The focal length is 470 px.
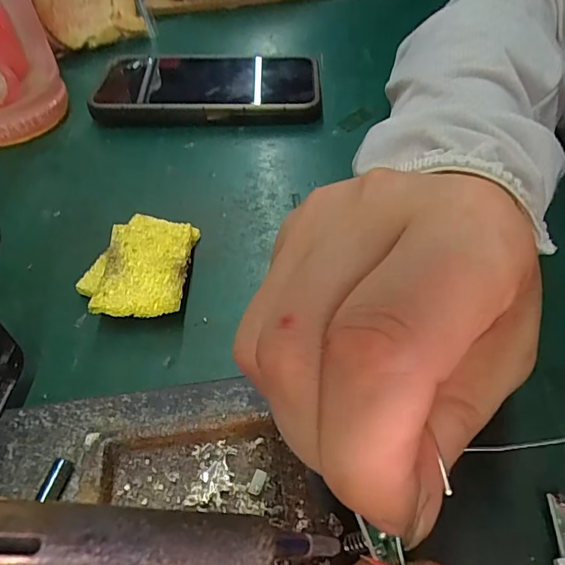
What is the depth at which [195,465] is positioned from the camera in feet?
0.549

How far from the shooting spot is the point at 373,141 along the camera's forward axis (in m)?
0.194

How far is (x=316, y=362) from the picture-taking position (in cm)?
8.9

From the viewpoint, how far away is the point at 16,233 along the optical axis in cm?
25.4

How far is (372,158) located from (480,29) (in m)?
0.100

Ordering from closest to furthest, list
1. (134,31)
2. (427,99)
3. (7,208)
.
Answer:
1. (427,99)
2. (7,208)
3. (134,31)

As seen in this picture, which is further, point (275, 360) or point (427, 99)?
point (427, 99)

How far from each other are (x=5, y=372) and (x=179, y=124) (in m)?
0.197

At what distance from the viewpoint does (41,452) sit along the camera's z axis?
16.4 centimetres

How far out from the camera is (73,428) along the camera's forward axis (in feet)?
0.556

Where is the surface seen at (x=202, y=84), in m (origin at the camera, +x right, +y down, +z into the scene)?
(-0.055, -0.136, 0.321)

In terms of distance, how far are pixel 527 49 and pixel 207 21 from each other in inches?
12.68

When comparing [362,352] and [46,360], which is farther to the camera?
[46,360]

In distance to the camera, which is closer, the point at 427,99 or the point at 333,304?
the point at 333,304

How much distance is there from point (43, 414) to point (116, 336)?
0.147ft

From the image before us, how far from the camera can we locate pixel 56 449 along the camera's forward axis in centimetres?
16.5

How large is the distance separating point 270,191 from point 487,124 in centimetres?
12.4

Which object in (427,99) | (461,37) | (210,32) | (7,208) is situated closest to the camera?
(427,99)

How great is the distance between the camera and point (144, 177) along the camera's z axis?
28.1cm

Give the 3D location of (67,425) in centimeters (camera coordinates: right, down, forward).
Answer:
(-7.9, 5.2, 17.0)

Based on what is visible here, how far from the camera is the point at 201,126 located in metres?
0.311

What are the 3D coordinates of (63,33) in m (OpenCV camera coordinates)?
(-0.177, -0.201, 0.376)

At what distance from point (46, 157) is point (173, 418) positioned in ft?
0.708
